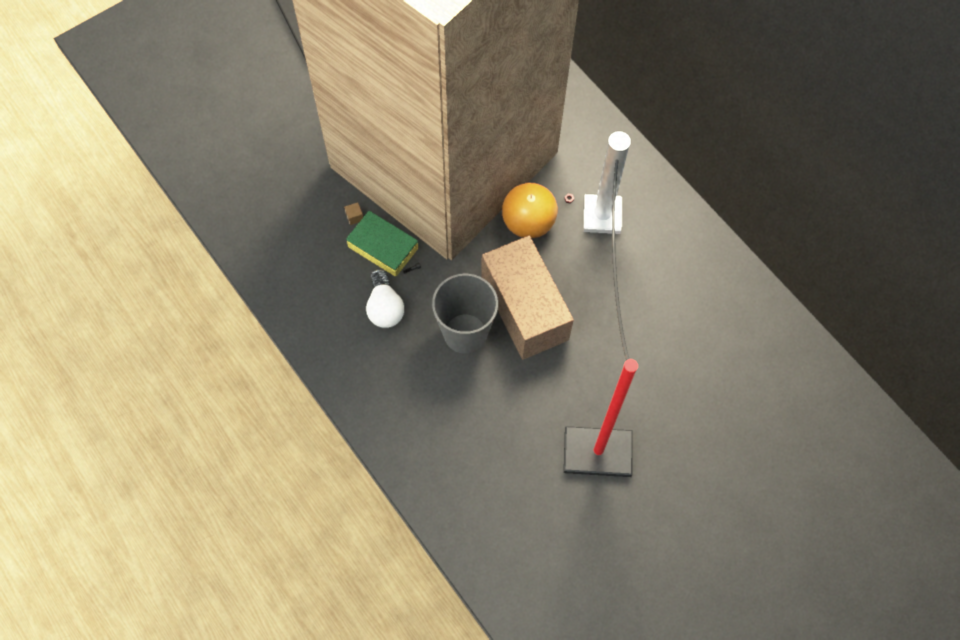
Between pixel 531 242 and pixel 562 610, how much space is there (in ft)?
1.71

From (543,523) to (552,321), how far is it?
28.2cm

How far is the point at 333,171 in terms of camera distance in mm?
1736

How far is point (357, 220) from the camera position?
169.3 cm

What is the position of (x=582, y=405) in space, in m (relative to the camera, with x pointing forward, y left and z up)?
(1.587, -0.148, -0.124)

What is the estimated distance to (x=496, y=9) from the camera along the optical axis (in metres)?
1.24

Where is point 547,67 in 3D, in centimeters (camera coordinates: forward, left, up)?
(147.8, -9.1, 34.0)

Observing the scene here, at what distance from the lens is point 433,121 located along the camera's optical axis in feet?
4.41

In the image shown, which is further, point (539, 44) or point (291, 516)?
point (291, 516)

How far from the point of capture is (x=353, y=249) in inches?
66.01

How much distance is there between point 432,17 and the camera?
1.16 metres

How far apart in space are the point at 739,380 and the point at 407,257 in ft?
1.72

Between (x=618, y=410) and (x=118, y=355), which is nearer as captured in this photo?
(x=618, y=410)

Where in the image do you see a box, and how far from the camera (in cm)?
(527, 297), 156.7 cm

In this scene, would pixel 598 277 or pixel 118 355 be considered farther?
pixel 118 355

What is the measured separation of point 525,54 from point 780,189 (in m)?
0.72

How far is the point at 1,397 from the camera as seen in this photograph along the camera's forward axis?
229.6 centimetres

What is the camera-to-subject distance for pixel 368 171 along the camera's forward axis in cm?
163.3

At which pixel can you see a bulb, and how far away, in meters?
[384,302], 1.588 meters
